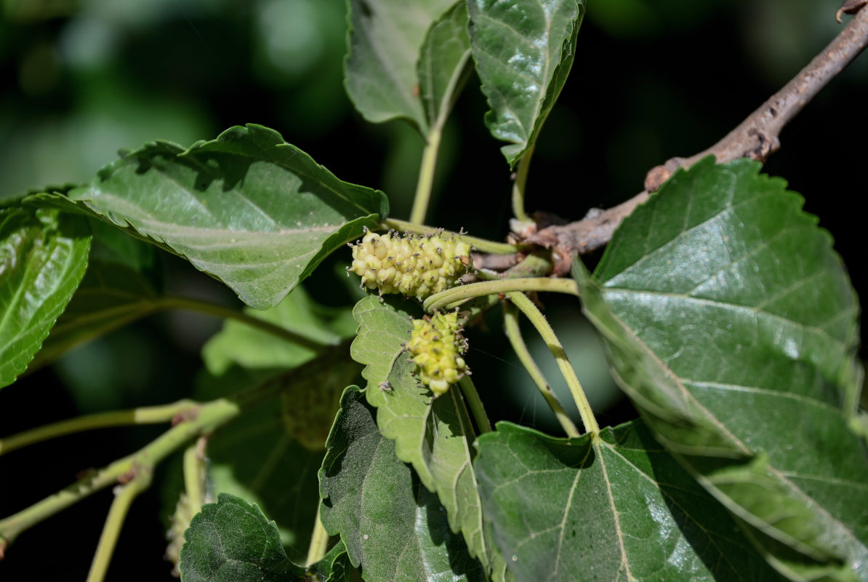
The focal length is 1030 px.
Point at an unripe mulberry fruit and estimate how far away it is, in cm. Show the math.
Position in the image: (410, 262)
Endpoints: (348, 267), (469, 262)
Size in pixels = √((469 - 348)² + (267 - 262)²) = 121 px
Actual size ≈ 1.9 cm
Depth = focal length · actual size / size in pixels = 1030 · 1.9 / 121 = 16.2 cm
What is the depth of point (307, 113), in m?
0.256
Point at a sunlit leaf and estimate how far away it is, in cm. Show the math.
Position in the image: (232, 207)
Endpoints: (30, 197), (376, 223)
Size in pixels = √((376 - 30)² + (223 - 197)²) = 347 px
Actual size ≈ 5.9 cm
Depth = focal length · actual size / size in pixels = 1030 · 5.9 / 347 = 17.5 cm
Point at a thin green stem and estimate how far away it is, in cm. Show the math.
Position in the image: (241, 318)
Endpoints: (161, 297), (335, 344)
Size in pixels = √((335 - 161)² + (344 - 297)²) = 180 px
Actual size ≈ 3.6 cm
Depth = focal length · actual size / size in pixels = 1030 · 3.6 / 180 = 20.6 cm
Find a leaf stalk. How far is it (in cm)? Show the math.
Position in the image: (498, 287)
Endpoints: (425, 300), (573, 281)
Size in pixels = √((573 - 425)² + (300 - 281)²) = 149 px
Actual size ≈ 2.3 cm
Depth = focal length · actual size / size in pixels = 1030 · 2.3 / 149 = 15.9 cm
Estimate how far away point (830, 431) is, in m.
0.134
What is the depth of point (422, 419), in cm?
15.1
